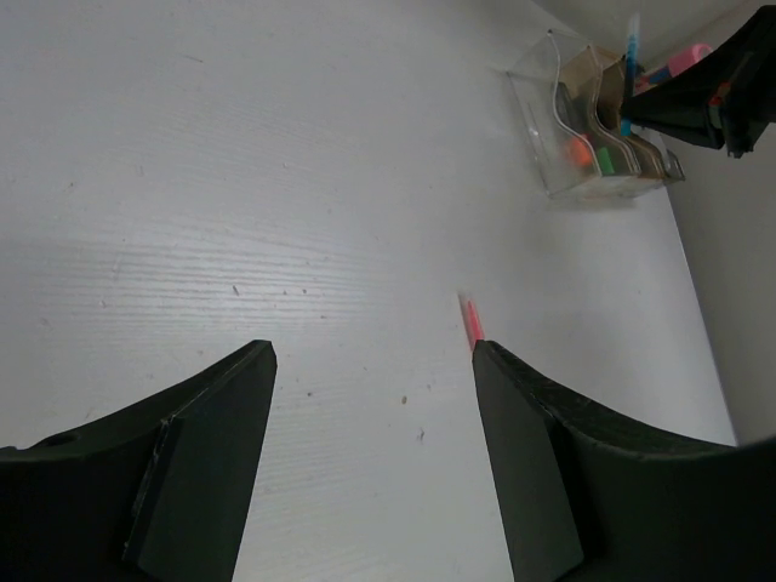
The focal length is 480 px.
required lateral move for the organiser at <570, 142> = right
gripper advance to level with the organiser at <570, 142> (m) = 0.346
